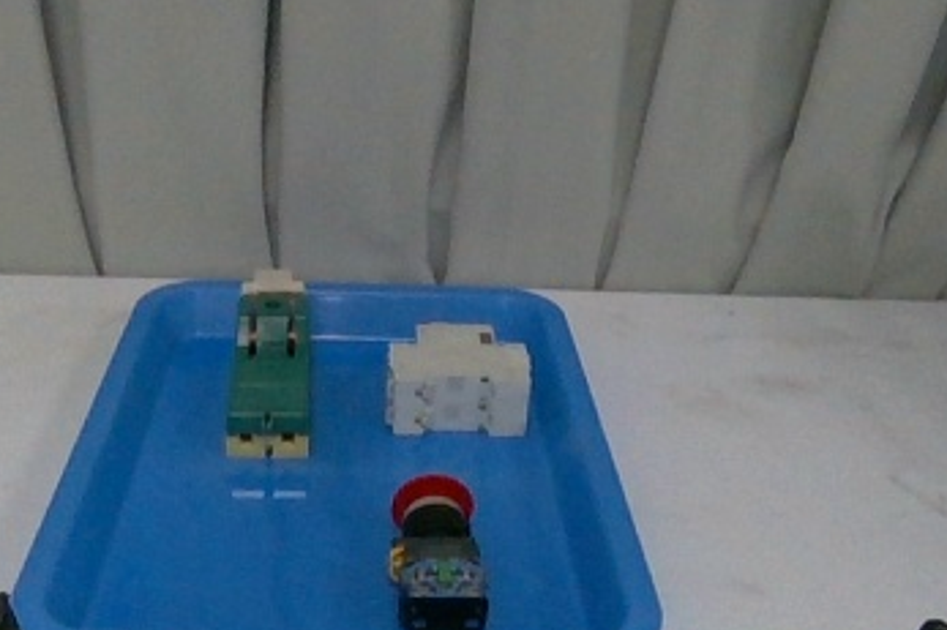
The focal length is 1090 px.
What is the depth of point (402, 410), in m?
0.590
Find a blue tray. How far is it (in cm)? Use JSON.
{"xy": [176, 555], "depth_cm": 51.6}
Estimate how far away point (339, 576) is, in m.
0.503
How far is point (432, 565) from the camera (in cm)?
45.2
